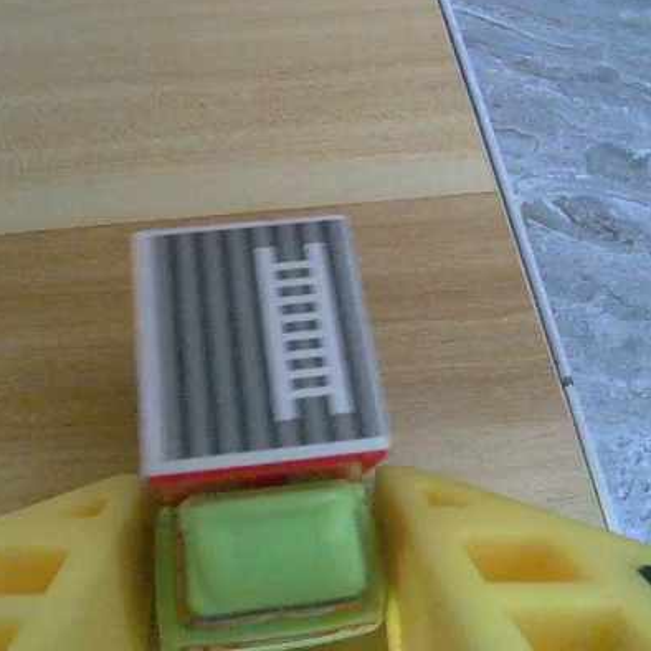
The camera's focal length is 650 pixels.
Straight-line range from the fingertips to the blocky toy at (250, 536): 0.024 meters.
